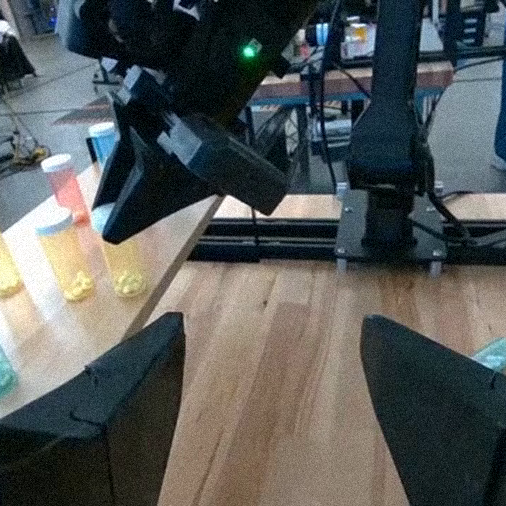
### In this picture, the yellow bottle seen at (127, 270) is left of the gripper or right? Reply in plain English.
Should be left.

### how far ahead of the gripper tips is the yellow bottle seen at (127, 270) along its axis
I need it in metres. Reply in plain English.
0.176 m ahead.

